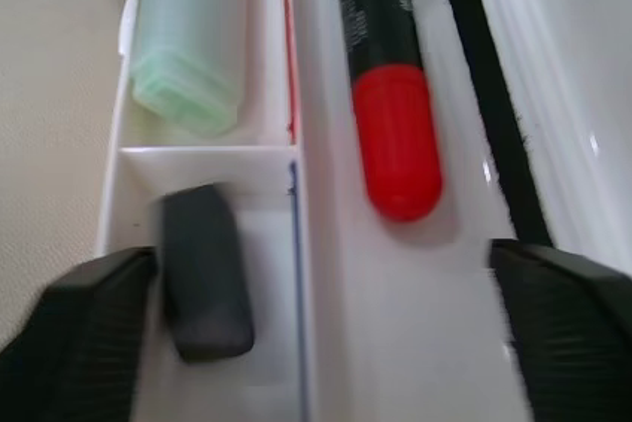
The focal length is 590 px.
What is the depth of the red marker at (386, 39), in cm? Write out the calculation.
Actual span ≈ 1.7 cm
Endpoints: (346, 45), (416, 35)
Apparent span = sqrt((416 - 346)^2 + (45 - 35)^2) = 71 px
Depth = focal length * actual span / apparent span = 590 * 1.7 / 71 = 14.1 cm
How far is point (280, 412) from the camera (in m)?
0.120
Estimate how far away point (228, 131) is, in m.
0.150
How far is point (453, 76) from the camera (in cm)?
16.2
